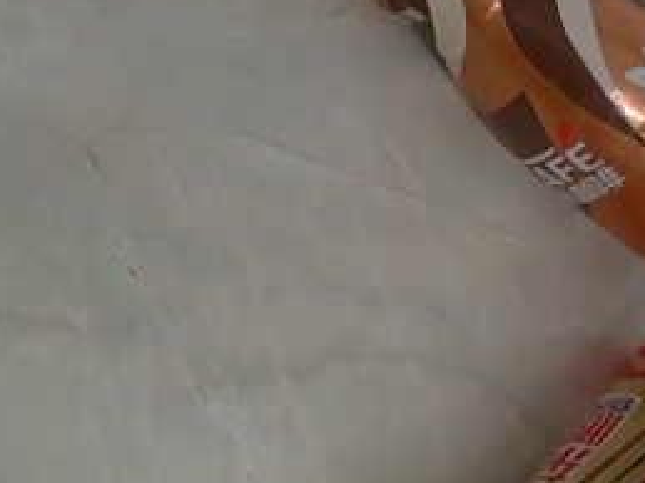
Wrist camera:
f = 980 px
Q1. Determine whether the surface at 586,1 is positioned at a distance of less than 0.1 meters from the camera. (Y/N)
A1. N.

Q2. For the log: distance between the surface at 504,225 and the surface at 75,422? Round it.
A2. About 0.14 meters.

Q3. What is the distance between the camera and the surface at 359,16? Round it.
A3. About 0.28 meters.

Q4. distance from the surface at 359,16 to the surface at 596,270? Round it.
A4. About 0.11 meters.

Q5. Checking: how far is the surface at 8,285 from my camera right now? Round it.
A5. About 0.21 meters.

Q6. Is the surface at 75,422 nearer the camera than the surface at 504,225, or is it the reverse?
A6. The surface at 75,422.

Q7. In this picture, how far from the camera is the surface at 362,282? Round it.
A7. About 0.26 meters.

